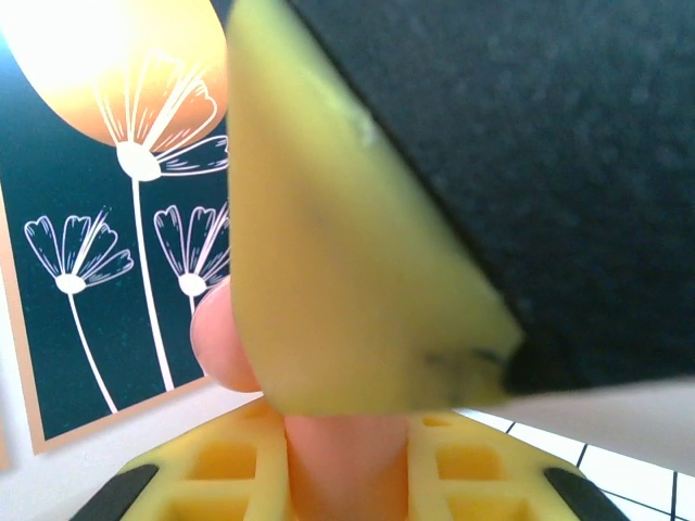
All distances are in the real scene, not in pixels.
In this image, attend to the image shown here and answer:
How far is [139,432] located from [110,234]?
0.827ft

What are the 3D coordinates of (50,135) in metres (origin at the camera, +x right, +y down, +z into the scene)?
(-0.307, -0.133, 0.442)

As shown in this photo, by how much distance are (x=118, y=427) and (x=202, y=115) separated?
0.41 metres

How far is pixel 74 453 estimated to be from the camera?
1.582 feet

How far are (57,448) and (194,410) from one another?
0.555ft

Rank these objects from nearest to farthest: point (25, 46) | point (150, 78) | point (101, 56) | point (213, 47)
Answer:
point (25, 46) → point (101, 56) → point (150, 78) → point (213, 47)

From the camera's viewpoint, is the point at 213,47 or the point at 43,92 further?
the point at 213,47

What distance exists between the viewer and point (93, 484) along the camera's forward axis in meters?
0.50

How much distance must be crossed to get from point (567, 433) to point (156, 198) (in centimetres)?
71.0

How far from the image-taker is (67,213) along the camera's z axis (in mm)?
460

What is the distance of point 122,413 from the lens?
0.52 m

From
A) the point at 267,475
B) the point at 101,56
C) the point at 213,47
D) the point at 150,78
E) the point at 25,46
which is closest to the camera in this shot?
the point at 267,475

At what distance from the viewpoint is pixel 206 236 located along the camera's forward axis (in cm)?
59.5

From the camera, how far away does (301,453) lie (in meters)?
0.07

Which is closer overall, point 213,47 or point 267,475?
point 267,475

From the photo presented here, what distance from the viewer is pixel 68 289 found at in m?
0.47

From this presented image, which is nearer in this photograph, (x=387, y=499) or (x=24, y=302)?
(x=387, y=499)

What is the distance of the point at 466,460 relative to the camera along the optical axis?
0.07 meters

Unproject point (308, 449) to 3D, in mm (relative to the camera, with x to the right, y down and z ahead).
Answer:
(-6, 29, 66)

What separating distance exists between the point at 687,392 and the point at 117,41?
0.85 m

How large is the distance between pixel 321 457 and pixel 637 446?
75.2 centimetres

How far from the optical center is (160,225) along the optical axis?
0.54 meters

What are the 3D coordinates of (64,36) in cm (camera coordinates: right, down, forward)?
(-29.3, -23.7, 44.4)
